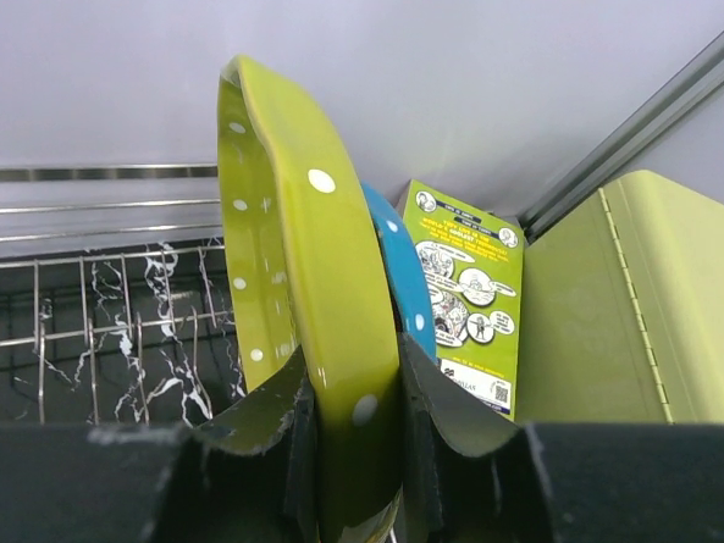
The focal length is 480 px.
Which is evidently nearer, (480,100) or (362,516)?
(362,516)

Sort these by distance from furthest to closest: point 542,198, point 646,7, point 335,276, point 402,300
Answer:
point 542,198
point 646,7
point 402,300
point 335,276

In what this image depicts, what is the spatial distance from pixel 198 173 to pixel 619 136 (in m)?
0.412

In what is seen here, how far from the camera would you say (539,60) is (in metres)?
0.358

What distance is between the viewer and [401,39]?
0.301 metres

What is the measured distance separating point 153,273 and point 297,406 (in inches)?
14.31

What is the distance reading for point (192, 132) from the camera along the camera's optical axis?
12.61 inches

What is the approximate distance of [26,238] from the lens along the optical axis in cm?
35.2

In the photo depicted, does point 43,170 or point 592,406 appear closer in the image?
point 43,170

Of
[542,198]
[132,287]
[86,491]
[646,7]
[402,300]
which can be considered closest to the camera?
[86,491]

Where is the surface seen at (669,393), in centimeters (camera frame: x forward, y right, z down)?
(30.1, 19.8, 7.9)

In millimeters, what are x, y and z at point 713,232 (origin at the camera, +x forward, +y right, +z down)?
(368, 276, -31)

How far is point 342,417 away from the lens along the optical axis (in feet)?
0.323

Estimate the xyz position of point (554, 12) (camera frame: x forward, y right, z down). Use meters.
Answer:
(0.317, 0.129, -0.172)

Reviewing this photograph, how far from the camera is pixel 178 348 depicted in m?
0.390

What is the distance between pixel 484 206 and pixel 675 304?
278mm

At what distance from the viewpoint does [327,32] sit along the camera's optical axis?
11.01 inches

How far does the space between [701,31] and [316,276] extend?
0.443 m

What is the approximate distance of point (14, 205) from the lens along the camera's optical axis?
12.96 inches

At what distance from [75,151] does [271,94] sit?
24.5 cm

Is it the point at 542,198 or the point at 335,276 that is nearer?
the point at 335,276

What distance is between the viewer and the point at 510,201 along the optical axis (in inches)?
22.53

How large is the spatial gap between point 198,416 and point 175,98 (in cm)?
23.3
